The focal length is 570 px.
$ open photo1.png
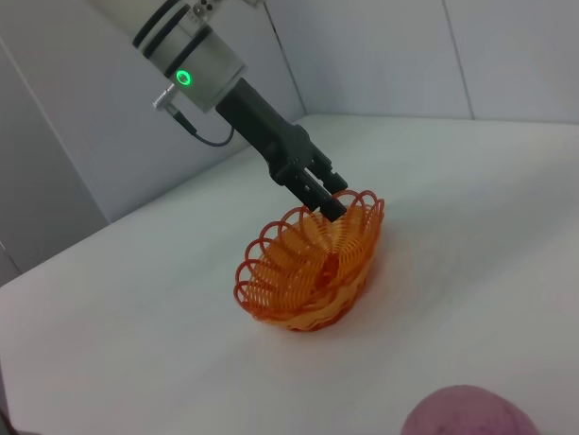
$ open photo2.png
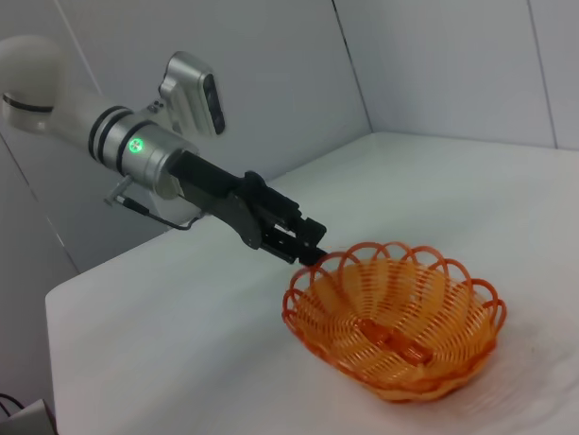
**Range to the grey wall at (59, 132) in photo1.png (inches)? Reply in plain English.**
From the look of it, the grey wall at (59, 132) in photo1.png is 34.5 in from the camera.

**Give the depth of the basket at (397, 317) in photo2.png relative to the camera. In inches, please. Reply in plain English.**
Along the camera's viewing axis, the basket at (397, 317) in photo2.png is 18.0 in out.

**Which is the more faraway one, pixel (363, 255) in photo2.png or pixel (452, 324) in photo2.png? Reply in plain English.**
Of the two, pixel (363, 255) in photo2.png and pixel (452, 324) in photo2.png, the farther is pixel (363, 255) in photo2.png.

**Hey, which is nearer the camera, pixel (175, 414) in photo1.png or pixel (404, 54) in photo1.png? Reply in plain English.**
Comparing how far pixel (175, 414) in photo1.png and pixel (404, 54) in photo1.png are from the camera, the nearer is pixel (175, 414) in photo1.png.

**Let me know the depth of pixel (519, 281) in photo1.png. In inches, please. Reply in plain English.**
The camera's distance to pixel (519, 281) in photo1.png comes out to 16.3 in.

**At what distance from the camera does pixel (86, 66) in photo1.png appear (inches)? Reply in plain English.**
The camera's distance to pixel (86, 66) in photo1.png comes out to 34.4 in.

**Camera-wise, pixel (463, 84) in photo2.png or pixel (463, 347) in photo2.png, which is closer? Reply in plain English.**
Of pixel (463, 84) in photo2.png and pixel (463, 347) in photo2.png, the one in front from the camera's view is pixel (463, 347) in photo2.png.

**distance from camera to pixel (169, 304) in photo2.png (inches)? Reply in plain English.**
Pixel (169, 304) in photo2.png lies at roughly 26.1 in from the camera.

